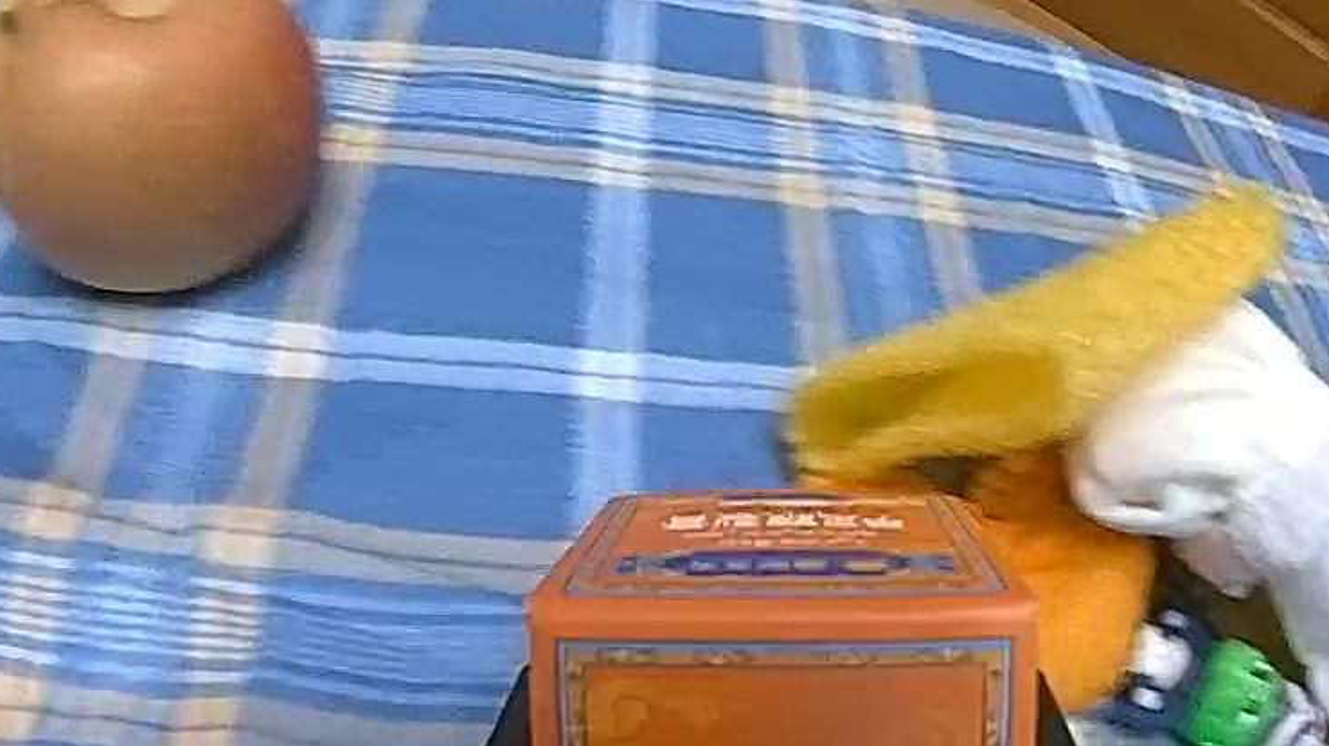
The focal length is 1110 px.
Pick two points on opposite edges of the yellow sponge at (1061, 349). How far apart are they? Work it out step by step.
Real size ≈ 9.7 cm
Opposite edges: (796, 466), (1274, 255)
Size in pixels = sqrt((1274 - 796)^2 + (466 - 255)^2) = 522 px
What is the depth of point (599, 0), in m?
0.311
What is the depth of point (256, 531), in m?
0.181
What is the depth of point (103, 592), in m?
0.164
